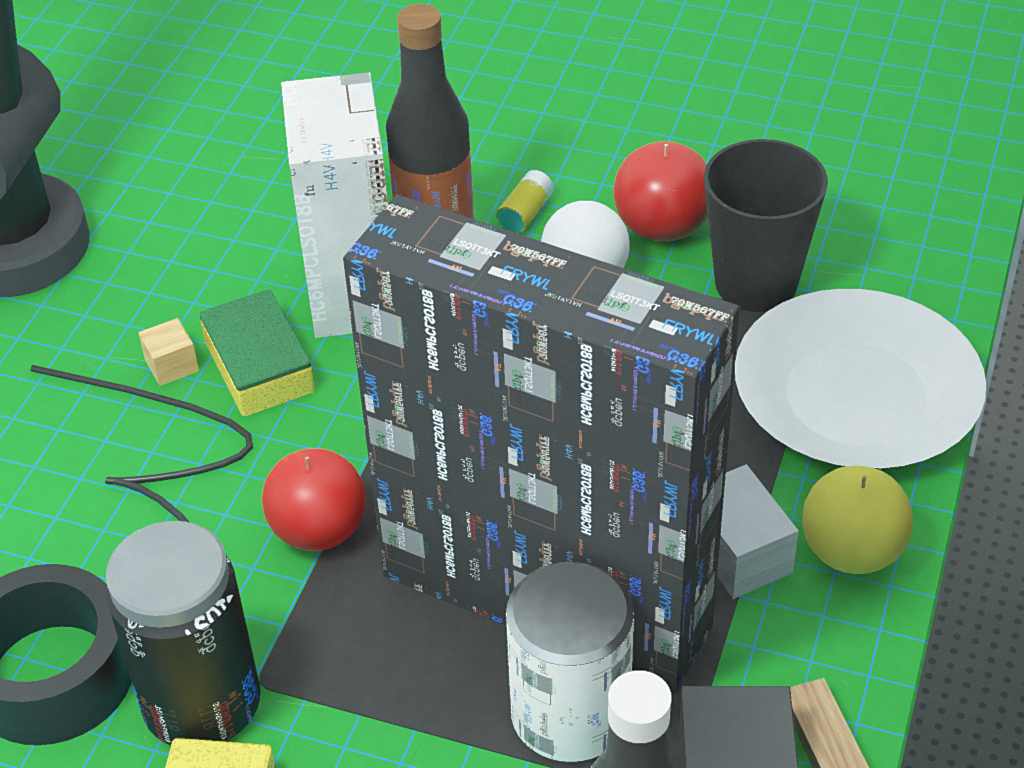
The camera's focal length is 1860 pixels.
Q: The surface at column 542, row 183 — depth? Answer in a sentence.
A: I'd estimate 1.47 meters.
Q: The plate seen at column 860, row 378 — depth? Answer in a sentence.
A: I'd estimate 1.34 meters.
Q: The box seen at column 333, row 183 — depth? Answer in a sentence.
A: I'd estimate 1.29 meters.
